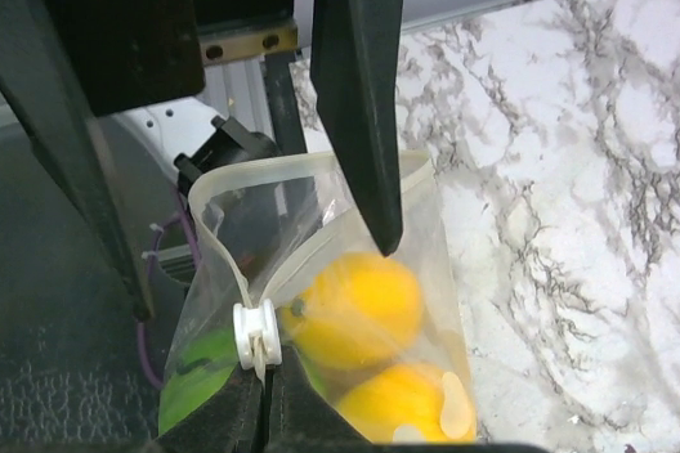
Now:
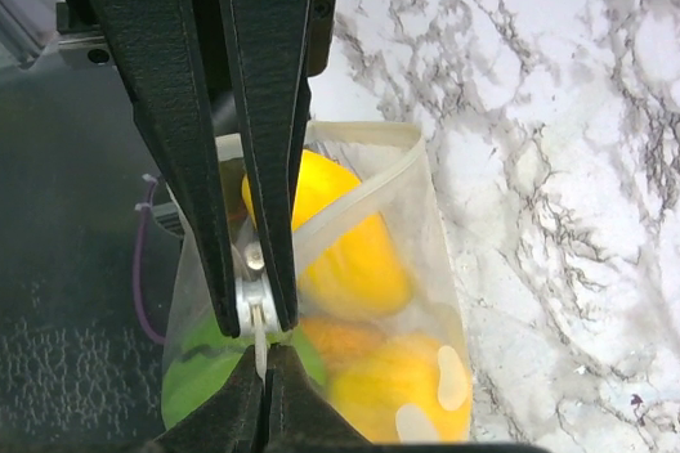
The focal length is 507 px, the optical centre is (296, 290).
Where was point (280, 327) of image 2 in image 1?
moved
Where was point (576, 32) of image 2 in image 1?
[560, 97]
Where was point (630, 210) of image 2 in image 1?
[617, 264]
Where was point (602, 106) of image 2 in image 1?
[587, 165]
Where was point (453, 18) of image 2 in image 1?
[446, 82]
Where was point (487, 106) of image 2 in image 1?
[479, 164]
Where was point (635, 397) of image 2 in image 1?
[628, 446]
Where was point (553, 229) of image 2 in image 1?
[543, 281]
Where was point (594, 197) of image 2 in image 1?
[582, 251]
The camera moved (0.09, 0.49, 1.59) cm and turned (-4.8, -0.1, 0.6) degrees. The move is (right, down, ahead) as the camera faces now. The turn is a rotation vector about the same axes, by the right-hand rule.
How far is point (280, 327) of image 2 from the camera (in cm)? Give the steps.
Match in image 1: it moved, so can't triangulate
Depth ≈ 13.2 cm
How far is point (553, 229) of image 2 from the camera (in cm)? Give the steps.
Match in image 1: (543, 281)
Lens distortion: small
Without the rotation = (543, 281) rotated by (4.8, 0.1, -0.6) degrees = (545, 236)
Shift in x = 545 - 553 = -8 px, too small to triangulate
Depth ≈ 45.9 cm
